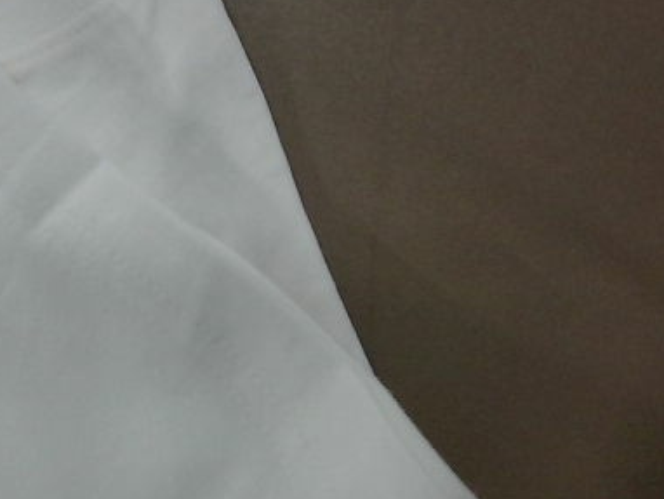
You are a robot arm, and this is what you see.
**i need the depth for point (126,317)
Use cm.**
17.5 centimetres

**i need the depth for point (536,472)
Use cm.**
16.5 centimetres

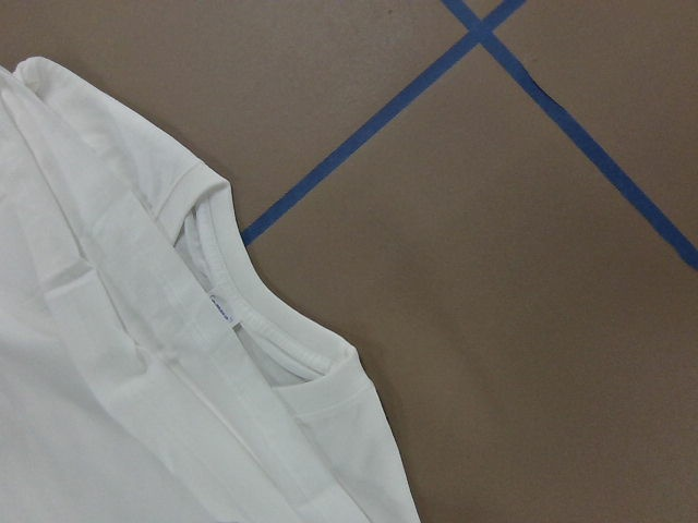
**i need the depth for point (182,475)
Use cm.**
34.5 centimetres

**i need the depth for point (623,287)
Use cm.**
30.5 centimetres

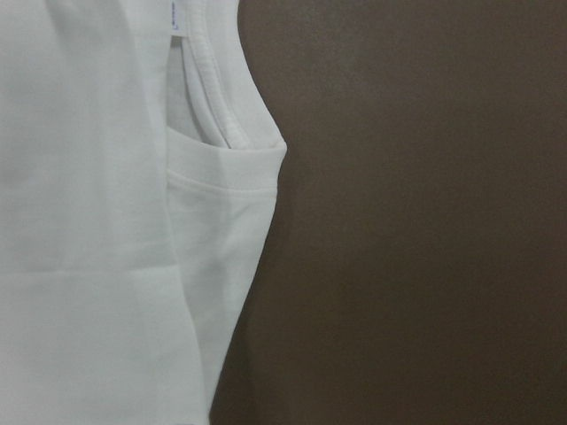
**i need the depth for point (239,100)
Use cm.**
21.8 centimetres

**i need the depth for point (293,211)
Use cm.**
21.5 centimetres

